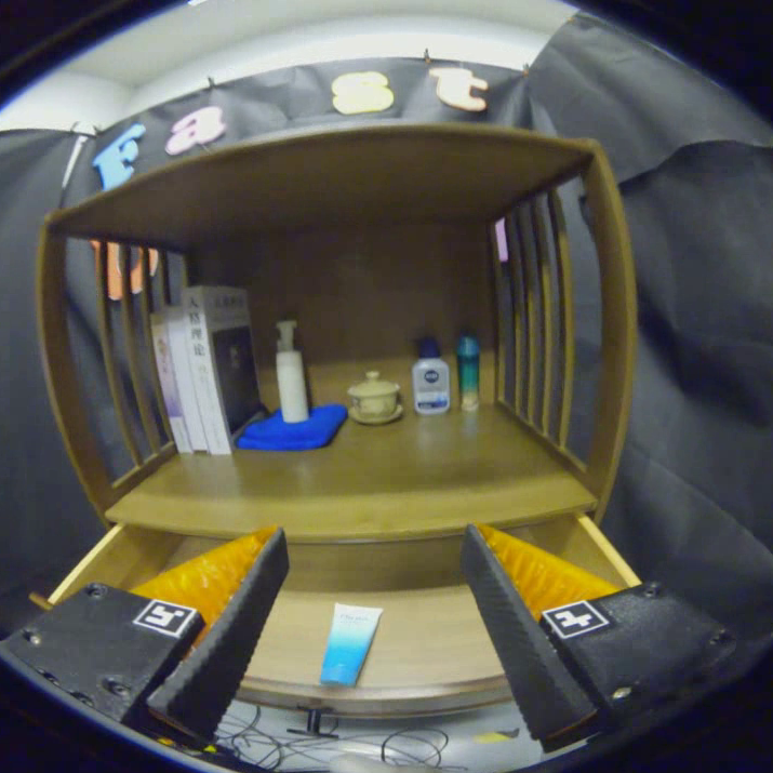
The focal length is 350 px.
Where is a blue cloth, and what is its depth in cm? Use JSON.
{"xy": [269, 436], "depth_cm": 48.6}
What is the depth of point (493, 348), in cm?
59.5
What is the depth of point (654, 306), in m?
0.619
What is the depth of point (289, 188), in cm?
31.6
